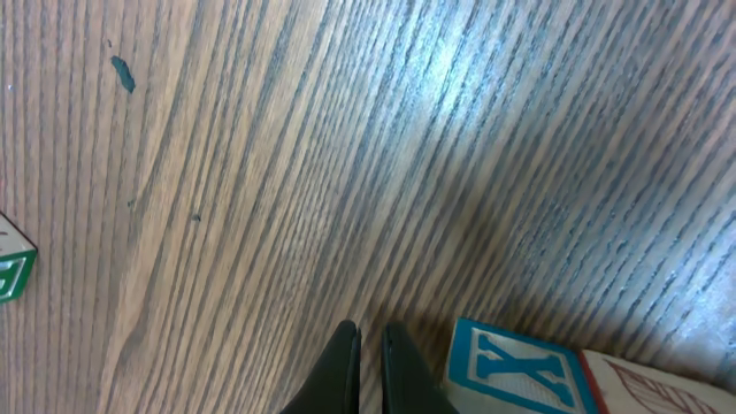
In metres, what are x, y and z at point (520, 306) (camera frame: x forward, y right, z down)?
(0.096, 0.039, 0.025)

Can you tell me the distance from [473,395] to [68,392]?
7.31 inches

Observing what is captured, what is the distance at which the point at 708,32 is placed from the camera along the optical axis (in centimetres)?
7.5

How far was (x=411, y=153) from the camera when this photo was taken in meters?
0.099

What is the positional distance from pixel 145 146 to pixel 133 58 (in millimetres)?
29

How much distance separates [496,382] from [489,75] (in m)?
0.069

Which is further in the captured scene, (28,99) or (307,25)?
(28,99)

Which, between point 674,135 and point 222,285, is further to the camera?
point 222,285

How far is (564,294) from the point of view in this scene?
92 millimetres

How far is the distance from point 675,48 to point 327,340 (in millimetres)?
114

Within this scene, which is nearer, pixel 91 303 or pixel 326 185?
pixel 326 185

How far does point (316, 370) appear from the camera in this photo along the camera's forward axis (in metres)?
0.069

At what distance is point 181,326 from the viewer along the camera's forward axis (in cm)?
13.6

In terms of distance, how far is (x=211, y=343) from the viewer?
13.3 centimetres

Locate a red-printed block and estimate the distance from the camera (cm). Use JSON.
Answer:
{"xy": [660, 389], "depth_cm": 7.9}

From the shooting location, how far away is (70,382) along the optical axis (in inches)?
6.42

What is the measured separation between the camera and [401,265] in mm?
105

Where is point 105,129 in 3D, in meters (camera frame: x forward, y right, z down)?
(0.133, -0.095, -0.028)
